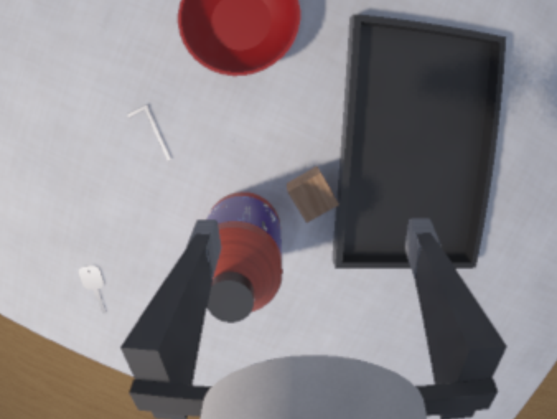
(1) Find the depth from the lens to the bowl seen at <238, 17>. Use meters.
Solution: 0.336
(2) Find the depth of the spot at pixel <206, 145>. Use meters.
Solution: 0.372
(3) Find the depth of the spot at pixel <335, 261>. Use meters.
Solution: 0.382
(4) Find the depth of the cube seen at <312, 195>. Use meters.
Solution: 0.353
